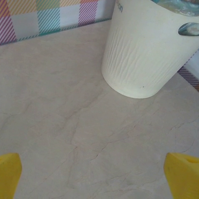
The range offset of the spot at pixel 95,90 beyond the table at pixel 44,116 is 8 centimeters.
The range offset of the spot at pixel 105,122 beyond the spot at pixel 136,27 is 12 centimeters.
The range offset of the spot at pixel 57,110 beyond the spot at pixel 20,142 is 7 centimeters.
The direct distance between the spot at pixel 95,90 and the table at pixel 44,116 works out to 17 centimeters.
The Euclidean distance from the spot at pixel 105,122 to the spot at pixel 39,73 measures 25 centimeters.
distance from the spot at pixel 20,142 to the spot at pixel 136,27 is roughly 36 centimeters
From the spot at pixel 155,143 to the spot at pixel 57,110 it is 28 centimeters.
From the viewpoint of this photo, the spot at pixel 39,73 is 50 centimeters away.
